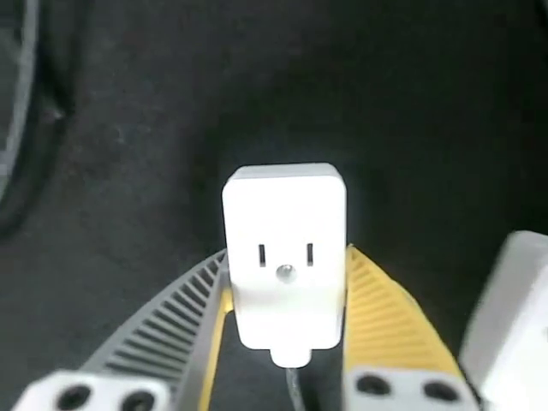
(1) In terms of depth, which comes first from the camera: the white socket at (284,215) or the spot at (259,163)?
Solution: Pretty sure it's the white socket at (284,215).
(2) Distance from the white socket at (284,215) to the spot at (259,163)? (Unit: cm)
Solution: That's roughly 3.1 centimeters.
(3) How far off is the spot at (185,153) from whoever took this picture? (Unit: cm)
Solution: Its depth is about 13.4 centimeters.
(4) Camera distance of the spot at (169,166)? (Unit: cm)
Solution: Roughly 13.6 centimeters.
(5) Not the pixel distance, the real one: how far is the spot at (152,87) from the spot at (383,29)? (Unit: cm)
Solution: Best guess: 7.5 centimeters.
(6) Give me the range from the camera to the spot at (200,193). (Unit: cm)
Solution: The camera is 13.8 centimeters from the spot at (200,193).
(7) How far away from the viewer does the spot at (390,157) sit? (Unit: cm)
Solution: 12.9 centimeters.
(8) How far does the camera sit from the spot at (383,29)? (Unit: cm)
Solution: Approximately 12.0 centimeters.
